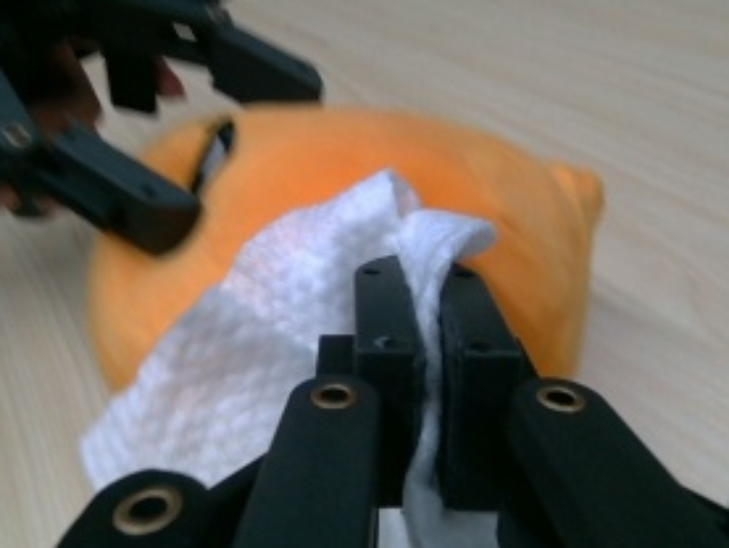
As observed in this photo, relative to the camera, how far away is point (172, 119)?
0.369 meters

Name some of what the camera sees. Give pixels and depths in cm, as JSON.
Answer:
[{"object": "white wipe", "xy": [246, 351], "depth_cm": 10.2}]

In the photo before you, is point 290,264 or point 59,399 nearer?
point 290,264

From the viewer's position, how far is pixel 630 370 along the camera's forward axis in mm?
186

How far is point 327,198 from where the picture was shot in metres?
0.117

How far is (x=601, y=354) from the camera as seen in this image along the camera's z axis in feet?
0.630

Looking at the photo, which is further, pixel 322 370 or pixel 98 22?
pixel 98 22

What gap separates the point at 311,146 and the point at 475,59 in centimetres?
25.6

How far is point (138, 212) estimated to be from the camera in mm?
123

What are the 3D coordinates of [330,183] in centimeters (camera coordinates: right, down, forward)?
(-0.7, -1.9, 12.0)

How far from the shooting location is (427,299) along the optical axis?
9.1cm

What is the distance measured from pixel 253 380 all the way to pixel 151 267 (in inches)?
1.90

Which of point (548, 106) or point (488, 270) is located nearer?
point (488, 270)

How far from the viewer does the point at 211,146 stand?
0.148m

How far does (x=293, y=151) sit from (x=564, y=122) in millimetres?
202

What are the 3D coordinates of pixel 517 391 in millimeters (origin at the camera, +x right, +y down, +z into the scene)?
(19, 14, 71)

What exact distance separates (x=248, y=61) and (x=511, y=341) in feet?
0.459

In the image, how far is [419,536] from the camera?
8.1cm
